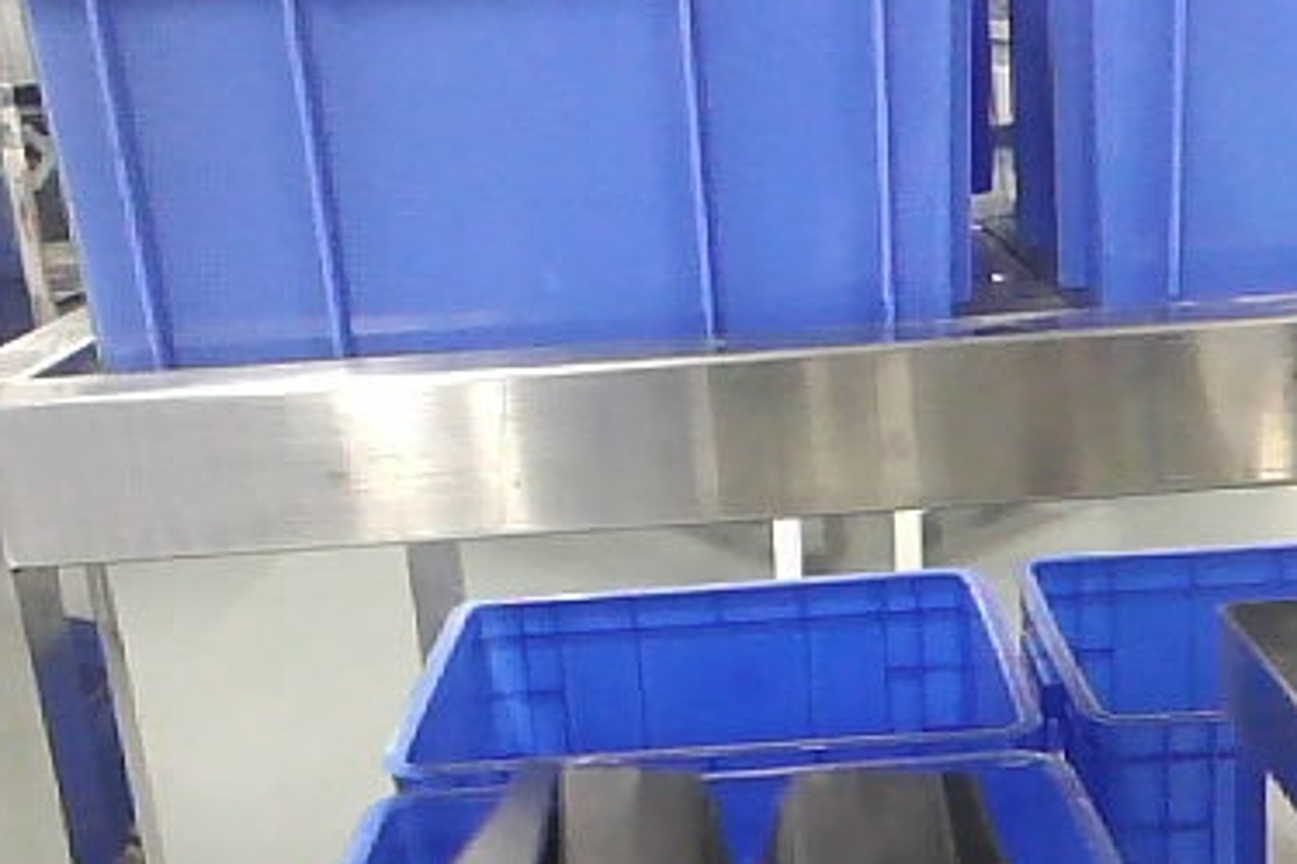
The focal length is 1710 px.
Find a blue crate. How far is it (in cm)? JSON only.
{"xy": [584, 112], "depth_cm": 59.8}
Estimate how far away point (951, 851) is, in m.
0.104
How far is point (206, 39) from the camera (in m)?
0.590
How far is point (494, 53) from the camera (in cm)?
59.1
